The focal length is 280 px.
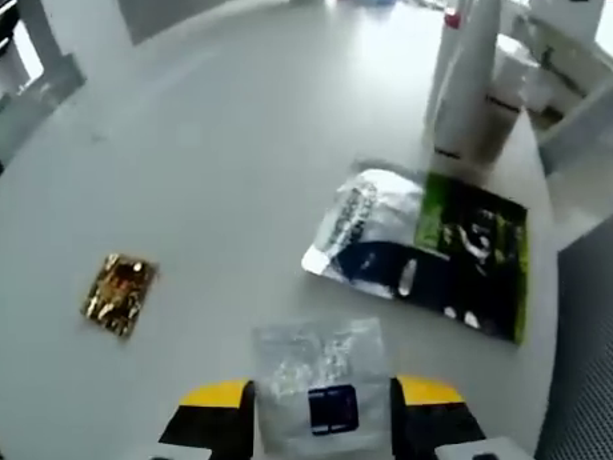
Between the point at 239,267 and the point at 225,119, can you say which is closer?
the point at 239,267

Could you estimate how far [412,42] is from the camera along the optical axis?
16.74 inches

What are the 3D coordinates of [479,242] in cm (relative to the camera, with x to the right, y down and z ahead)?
(12.3, 0.6, 17.6)

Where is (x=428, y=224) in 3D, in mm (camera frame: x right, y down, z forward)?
(85, -5, 187)

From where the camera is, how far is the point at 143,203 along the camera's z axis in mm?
235

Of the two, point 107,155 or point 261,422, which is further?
point 107,155

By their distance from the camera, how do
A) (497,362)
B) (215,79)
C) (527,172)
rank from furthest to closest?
(215,79) > (527,172) > (497,362)

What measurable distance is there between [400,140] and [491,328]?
0.180 meters

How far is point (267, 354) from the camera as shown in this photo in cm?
12.7

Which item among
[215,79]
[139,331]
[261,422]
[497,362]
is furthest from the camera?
[215,79]

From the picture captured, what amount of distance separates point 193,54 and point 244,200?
0.483m

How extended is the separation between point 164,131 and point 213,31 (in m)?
0.514

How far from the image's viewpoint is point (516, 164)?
0.222 metres

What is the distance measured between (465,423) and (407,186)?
0.178 m

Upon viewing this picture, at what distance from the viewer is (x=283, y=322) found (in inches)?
6.40

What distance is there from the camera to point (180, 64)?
456 mm

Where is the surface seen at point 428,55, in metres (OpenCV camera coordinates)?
(0.200, -0.302, 0.381)

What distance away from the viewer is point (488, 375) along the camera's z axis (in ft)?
0.420

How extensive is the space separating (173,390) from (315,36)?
573 millimetres

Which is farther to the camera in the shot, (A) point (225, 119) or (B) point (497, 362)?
(A) point (225, 119)

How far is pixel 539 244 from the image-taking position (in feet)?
0.564

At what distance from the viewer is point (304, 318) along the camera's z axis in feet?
0.535

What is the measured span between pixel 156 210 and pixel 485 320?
270 mm
